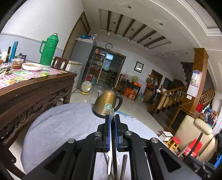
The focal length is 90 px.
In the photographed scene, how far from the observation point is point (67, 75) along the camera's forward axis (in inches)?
24.85

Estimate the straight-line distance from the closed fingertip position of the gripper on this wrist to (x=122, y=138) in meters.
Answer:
0.059

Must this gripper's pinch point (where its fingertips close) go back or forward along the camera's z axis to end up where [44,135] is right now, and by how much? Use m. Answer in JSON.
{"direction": "forward", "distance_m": 0.132}

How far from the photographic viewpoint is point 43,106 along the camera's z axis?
388 mm

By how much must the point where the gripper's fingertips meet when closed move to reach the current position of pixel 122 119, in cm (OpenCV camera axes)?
(10.0, 17.0, 55.7)

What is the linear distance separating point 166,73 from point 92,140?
20.158 feet

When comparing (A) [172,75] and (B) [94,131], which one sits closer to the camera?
(B) [94,131]

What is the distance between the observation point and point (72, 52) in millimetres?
2441

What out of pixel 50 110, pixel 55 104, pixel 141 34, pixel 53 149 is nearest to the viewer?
pixel 53 149

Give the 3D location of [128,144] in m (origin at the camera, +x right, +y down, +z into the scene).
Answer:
(0.016, 0.045, 0.068)

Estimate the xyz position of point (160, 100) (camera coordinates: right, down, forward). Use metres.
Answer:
(1.893, 0.191, 2.866)

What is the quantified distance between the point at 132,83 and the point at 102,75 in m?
1.960

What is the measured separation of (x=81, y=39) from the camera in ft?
7.603

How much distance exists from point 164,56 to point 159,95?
251.1cm

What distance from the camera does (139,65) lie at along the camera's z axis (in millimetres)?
4506

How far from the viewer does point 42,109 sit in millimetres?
390

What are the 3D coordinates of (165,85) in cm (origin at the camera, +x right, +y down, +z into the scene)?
(386.7, -70.1, 506.1)

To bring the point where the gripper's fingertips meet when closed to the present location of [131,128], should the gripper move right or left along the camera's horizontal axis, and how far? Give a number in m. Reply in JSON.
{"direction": "right", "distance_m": 0.153}

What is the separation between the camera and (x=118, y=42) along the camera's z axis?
4.005 meters

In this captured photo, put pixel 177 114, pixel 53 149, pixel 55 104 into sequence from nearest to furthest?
pixel 53 149 < pixel 55 104 < pixel 177 114

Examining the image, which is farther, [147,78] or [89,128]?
[147,78]

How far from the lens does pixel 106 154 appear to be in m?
0.317

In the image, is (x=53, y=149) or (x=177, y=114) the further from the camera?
(x=177, y=114)

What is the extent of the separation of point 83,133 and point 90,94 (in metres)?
2.503

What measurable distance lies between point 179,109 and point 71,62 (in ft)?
9.141

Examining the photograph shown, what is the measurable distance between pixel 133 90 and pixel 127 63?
1.557 meters

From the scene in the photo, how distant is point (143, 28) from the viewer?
2.017 m
